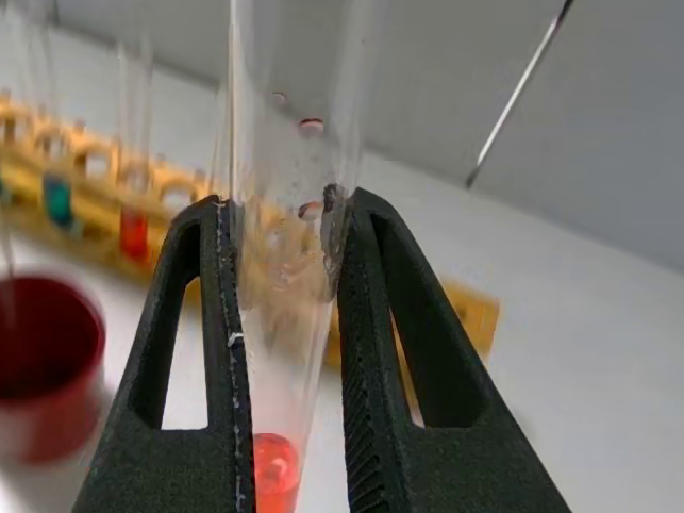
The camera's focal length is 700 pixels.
<question>Estimate the extra distance from the camera to pixel (601, 215) compared with pixel (327, 412). Measure in cm.</question>
<answer>14.3</answer>
<question>How far does pixel (438, 142) lie from the point of view of this shot? Measure in cm.</question>
<answer>57.4</answer>
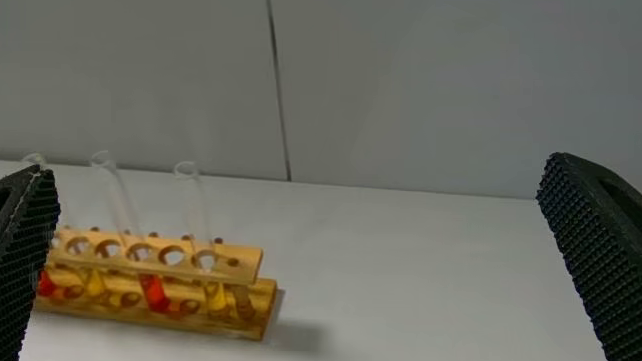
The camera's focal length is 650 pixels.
<question>Estimate the extra distance from the camera to pixel (569, 223) compared with pixel (14, 247). Measure in cm.</question>
<answer>2.6</answer>
<question>How far does pixel (20, 47) lie from the point of view of this shot? Measure in cm.</question>
<answer>67.7</answer>
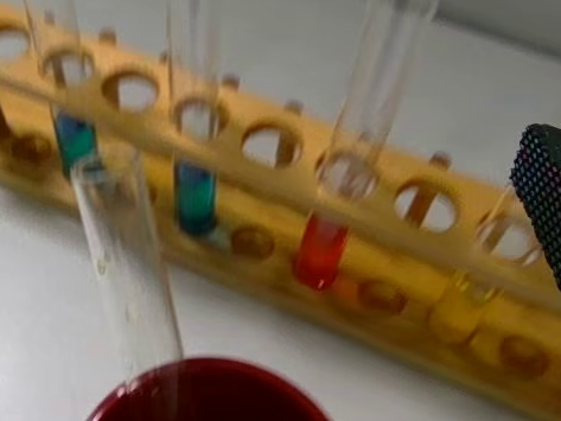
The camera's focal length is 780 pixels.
<question>Estimate the extra distance from the camera to pixel (396, 123) compared with the red tube at (323, 252). Measure in cm.</question>
<answer>9.7</answer>
<question>How far does pixel (333, 291) lie from the point of view of this shot? Measure in cm.</question>
<answer>33.7</answer>
